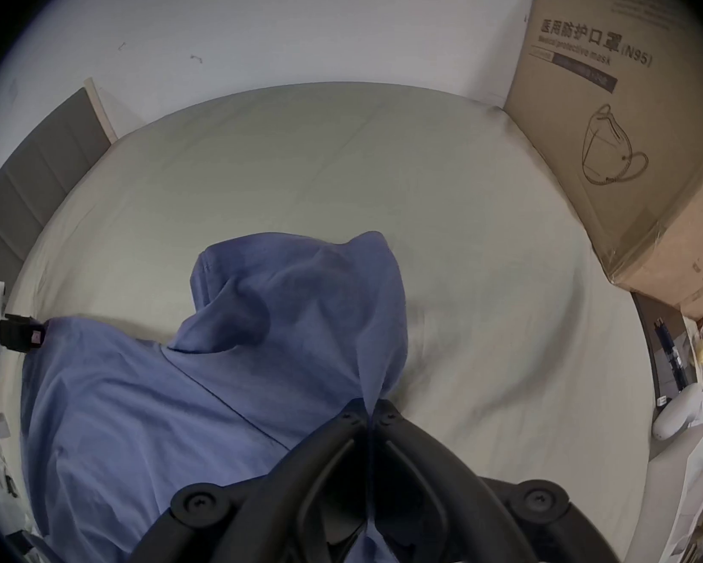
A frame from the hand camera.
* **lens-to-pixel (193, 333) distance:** 5.8 inches
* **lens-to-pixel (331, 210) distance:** 8.8 inches
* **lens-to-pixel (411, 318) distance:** 6.5 inches
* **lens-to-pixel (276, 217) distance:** 8.7 inches
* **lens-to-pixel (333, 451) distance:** 2.6 inches
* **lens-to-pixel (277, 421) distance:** 5.0 inches
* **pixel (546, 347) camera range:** 5.8 inches
